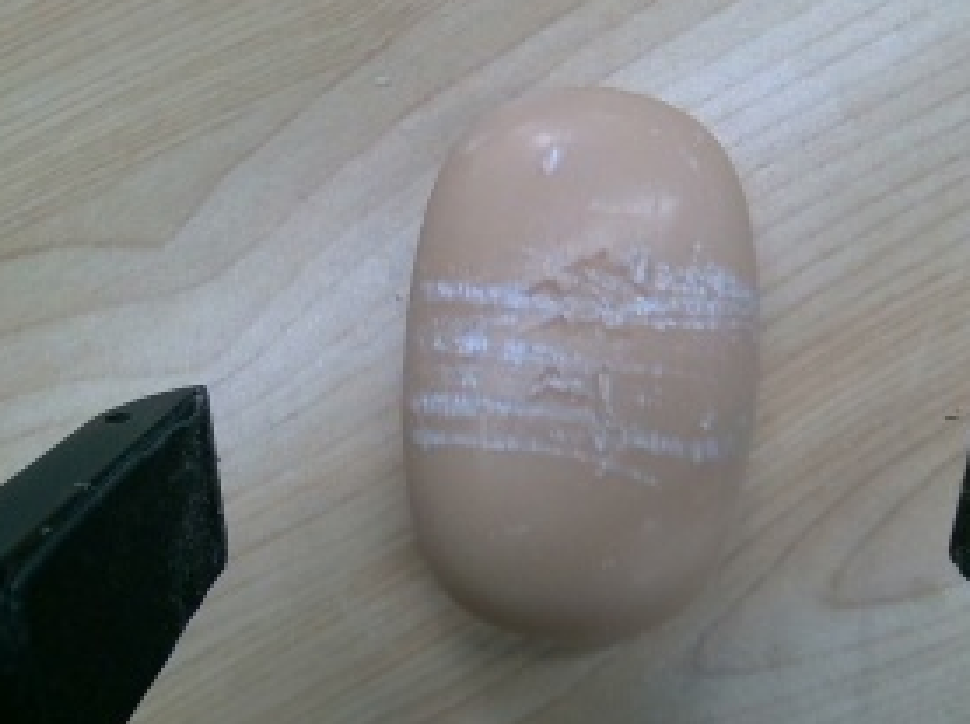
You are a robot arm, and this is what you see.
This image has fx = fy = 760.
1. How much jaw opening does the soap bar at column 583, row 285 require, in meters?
It measures about 0.055 meters.
